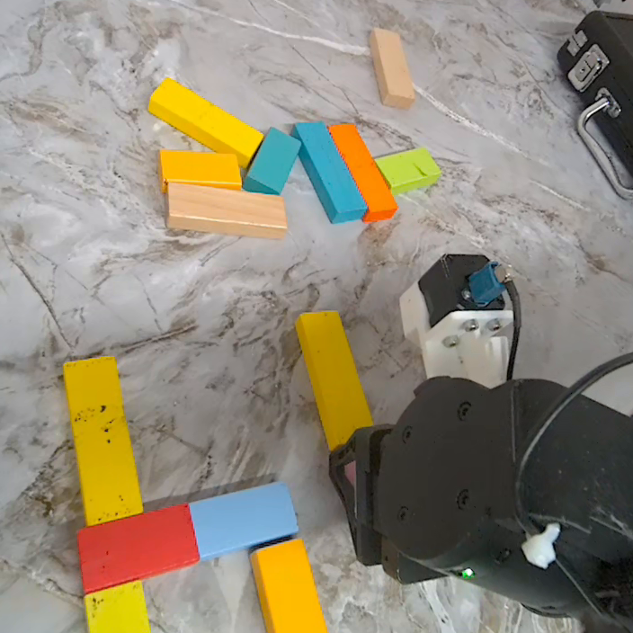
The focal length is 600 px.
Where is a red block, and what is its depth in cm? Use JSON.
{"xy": [131, 548], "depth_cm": 31.6}
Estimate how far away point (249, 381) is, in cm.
39.8
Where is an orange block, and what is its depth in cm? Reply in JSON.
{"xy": [370, 182], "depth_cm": 50.2}
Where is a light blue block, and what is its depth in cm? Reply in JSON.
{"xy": [245, 519], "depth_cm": 34.1}
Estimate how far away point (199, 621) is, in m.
0.323
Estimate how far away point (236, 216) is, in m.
0.442
